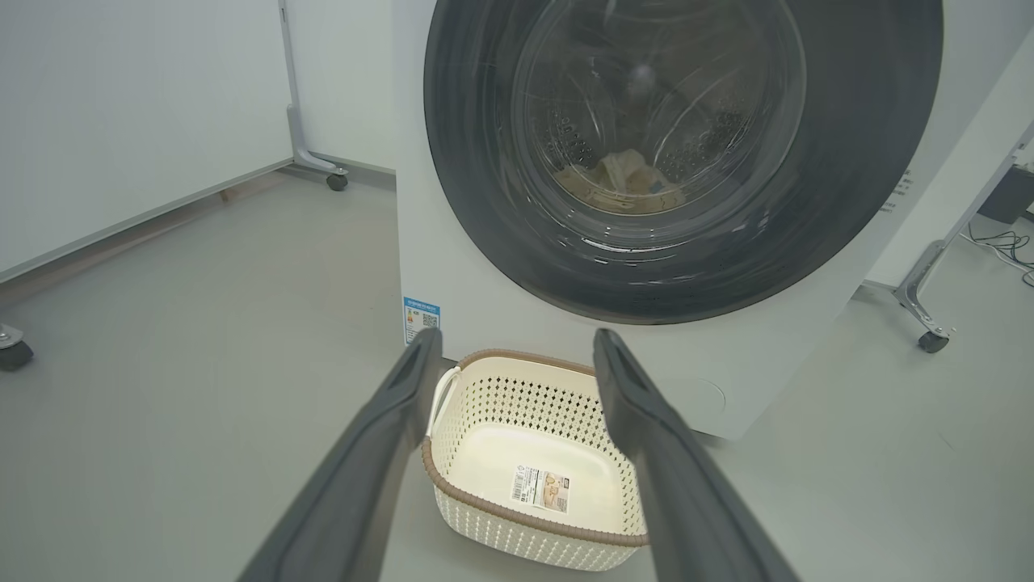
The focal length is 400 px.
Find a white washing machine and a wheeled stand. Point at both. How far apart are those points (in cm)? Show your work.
White washing machine: pixel (658, 146), depth ≈ 46.8 cm
Wheeled stand: pixel (906, 293), depth ≈ 102.7 cm
Gap across the image ≈ 90.6 cm
Depth gap = 102.7 - 46.8 = 55.9 cm
Distance = √(gap across the image² + depth gap²) = √(90.6² + 55.9²) = 106.5 cm
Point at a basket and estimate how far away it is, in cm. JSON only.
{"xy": [529, 470], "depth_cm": 56.7}
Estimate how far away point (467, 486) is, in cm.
53.7
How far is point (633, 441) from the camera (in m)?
0.081
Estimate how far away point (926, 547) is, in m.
0.533
